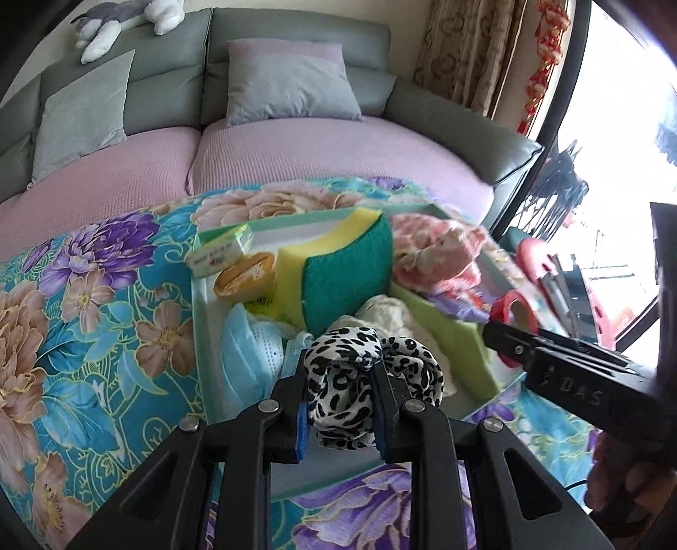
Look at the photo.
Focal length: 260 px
Q: Depth estimate for the spot at pixel x=209, y=193, please.
1. 12.7 inches 2. 22.1 inches
A: 1
Q: From the camera, how far is the spot at pixel x=382, y=249?
1. 19.3 inches 2. 12.2 inches 3. 7.7 inches
A: 3
Q: What's the depth to the spot at pixel x=248, y=433?
1. 1.2 inches 2. 2.5 inches
A: 2
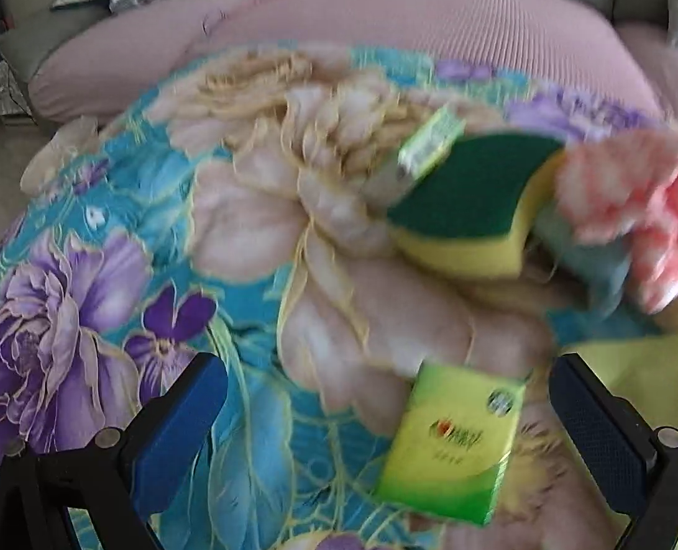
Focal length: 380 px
Q: Depth estimate for the spot at pixel x=489, y=200, please.
1. 6.6 inches 2. 9.7 inches
A: 1
Q: From the camera, how far is the spot at pixel x=207, y=176?
1. 15.9 inches 2. 10.4 inches
A: 2
Q: What's the depth to the spot at pixel x=415, y=233?
1. 7.2 inches 2. 3.5 inches 3. 1.7 inches 4. 14.6 inches
A: 1
